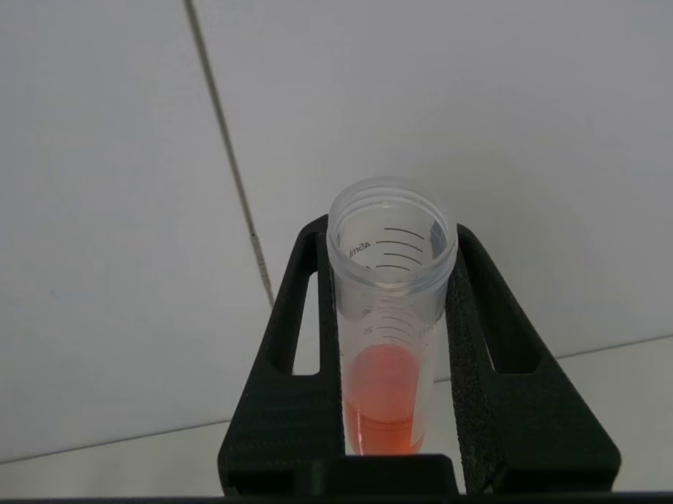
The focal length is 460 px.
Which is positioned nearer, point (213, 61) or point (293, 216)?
point (213, 61)

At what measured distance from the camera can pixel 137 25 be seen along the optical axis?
8.41 inches

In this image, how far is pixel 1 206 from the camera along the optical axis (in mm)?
267

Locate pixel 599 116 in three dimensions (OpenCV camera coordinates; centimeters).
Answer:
(15.6, -8.0, 26.6)

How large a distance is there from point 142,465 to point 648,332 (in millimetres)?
487

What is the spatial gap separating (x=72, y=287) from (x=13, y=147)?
0.103m

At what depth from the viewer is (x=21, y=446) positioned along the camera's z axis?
16.64 inches

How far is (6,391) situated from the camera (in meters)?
0.372

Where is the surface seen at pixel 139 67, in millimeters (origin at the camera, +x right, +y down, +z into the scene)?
(-96, -90, 226)

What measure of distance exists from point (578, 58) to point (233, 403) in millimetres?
372

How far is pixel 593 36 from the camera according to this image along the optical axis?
9.20 inches

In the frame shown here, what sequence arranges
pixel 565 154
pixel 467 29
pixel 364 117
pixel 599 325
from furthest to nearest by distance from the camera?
pixel 599 325 → pixel 565 154 → pixel 364 117 → pixel 467 29

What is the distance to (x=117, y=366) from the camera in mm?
368

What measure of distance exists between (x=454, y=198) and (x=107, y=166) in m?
0.208

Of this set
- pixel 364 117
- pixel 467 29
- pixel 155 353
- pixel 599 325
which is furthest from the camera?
pixel 599 325

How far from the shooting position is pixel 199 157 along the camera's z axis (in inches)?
10.23

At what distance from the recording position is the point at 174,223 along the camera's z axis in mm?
286

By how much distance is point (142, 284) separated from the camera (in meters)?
0.315

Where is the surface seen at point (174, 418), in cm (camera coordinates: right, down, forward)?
(-14.6, 15.0, 42.1)

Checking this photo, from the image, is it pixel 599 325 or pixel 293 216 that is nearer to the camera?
pixel 293 216

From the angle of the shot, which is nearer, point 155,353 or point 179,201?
point 179,201

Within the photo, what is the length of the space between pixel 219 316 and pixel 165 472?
16.9 centimetres

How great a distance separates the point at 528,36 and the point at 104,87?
0.707ft
